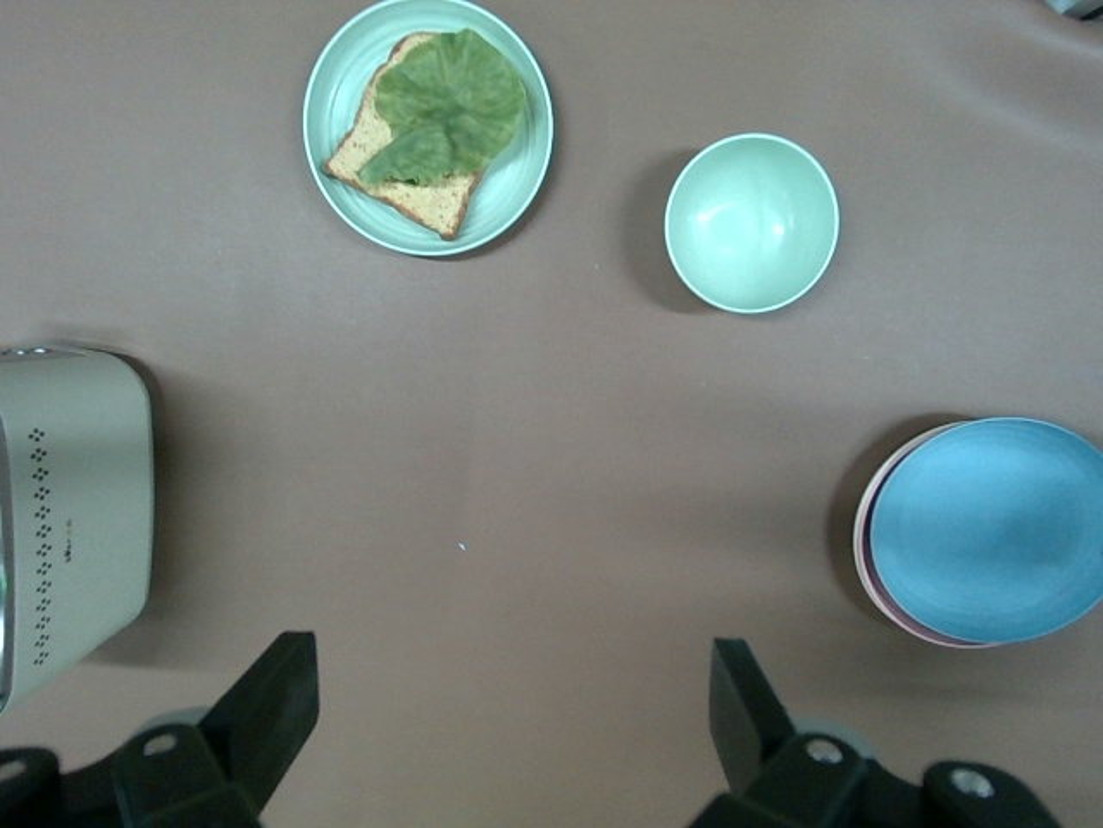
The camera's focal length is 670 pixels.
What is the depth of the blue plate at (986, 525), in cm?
60.0
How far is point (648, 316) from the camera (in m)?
0.575
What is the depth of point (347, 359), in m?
0.578
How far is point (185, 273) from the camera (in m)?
0.567
